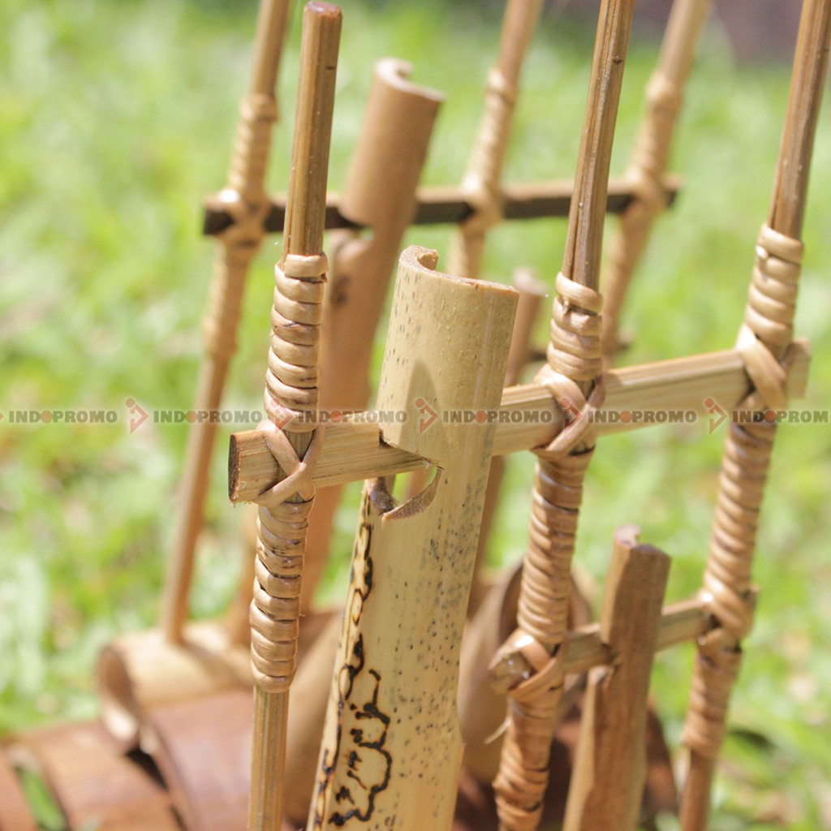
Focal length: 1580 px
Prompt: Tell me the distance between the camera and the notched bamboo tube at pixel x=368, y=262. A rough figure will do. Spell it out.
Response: thirty centimetres

